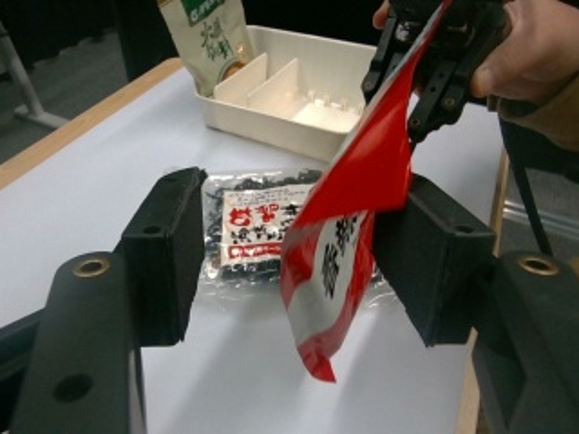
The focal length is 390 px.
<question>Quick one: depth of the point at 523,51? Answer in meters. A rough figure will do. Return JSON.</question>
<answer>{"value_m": 0.27}</answer>
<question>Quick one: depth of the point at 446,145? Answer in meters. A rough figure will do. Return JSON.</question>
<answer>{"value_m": 0.51}</answer>
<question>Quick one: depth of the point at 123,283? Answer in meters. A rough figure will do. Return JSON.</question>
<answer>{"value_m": 0.07}</answer>
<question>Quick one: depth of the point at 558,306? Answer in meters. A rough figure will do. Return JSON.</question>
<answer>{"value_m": 0.07}</answer>
